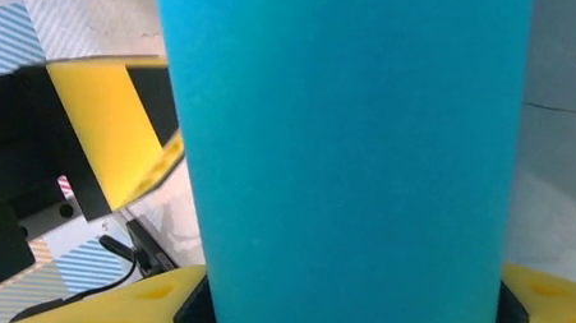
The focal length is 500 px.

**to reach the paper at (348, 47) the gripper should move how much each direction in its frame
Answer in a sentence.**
0.1 centimetres left, 5.4 centimetres up and 1.8 centimetres back to get there.

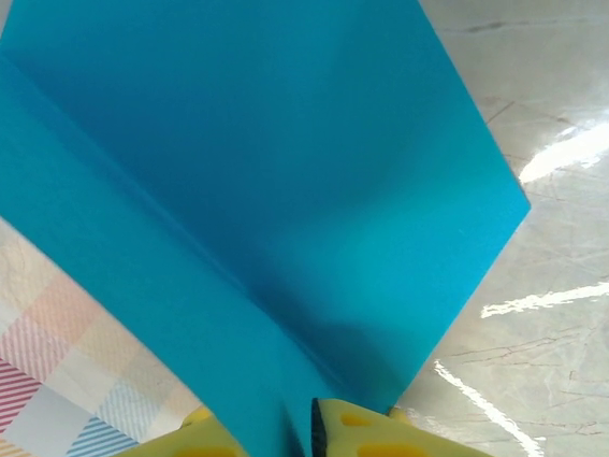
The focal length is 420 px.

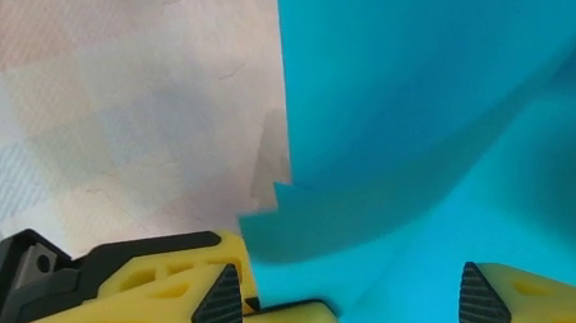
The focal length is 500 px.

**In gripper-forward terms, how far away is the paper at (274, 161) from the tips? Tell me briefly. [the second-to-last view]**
Close to 3.0 centimetres.

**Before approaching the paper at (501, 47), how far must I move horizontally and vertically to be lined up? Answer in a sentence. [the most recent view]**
Move the gripper 2.8 centimetres right and 4.1 centimetres up.

